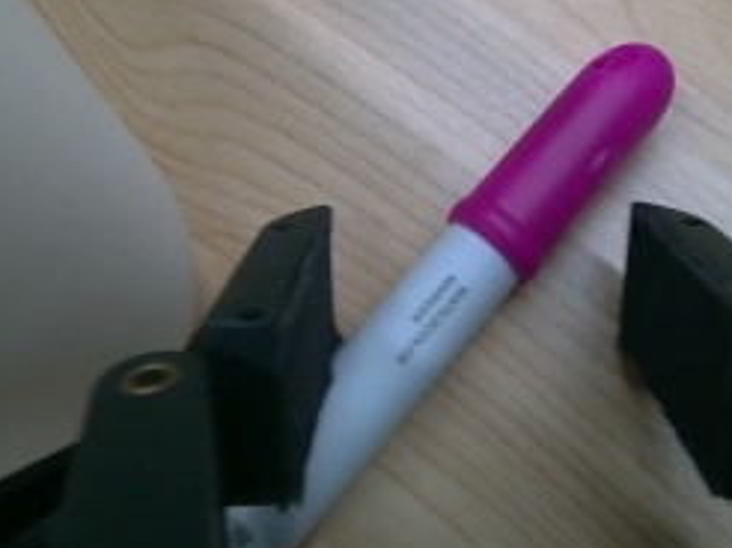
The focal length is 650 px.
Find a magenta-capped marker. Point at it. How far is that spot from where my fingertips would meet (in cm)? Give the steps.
Where the fingertips would meet: at (475, 246), depth ≈ 11.2 cm
Magenta-capped marker: at (534, 195), depth ≈ 9.2 cm
Forward = object depth - fingertip depth = 9.2 - 11.2 = -2.0 cm
Right of the fingertips ≈ 0.7 cm
Down from the fingertips ≈ -0.8 cm
Total distance = √(forward² + right² + down²) = √((-2.0)² + 0.7² + (-0.8)²) = 2.3 cm
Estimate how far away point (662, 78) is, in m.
0.097
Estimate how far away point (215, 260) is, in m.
0.120
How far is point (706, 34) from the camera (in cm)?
12.6
